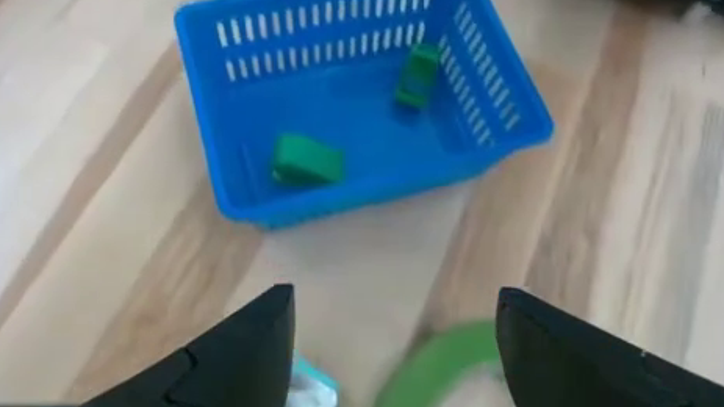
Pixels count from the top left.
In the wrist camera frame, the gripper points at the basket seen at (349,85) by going up.
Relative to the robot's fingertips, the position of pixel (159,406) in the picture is lower.
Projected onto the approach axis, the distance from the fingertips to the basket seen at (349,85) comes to 0.207 metres.
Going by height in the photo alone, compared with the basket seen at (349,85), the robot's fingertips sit lower.
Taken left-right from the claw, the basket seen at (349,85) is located 0.013 metres to the left.
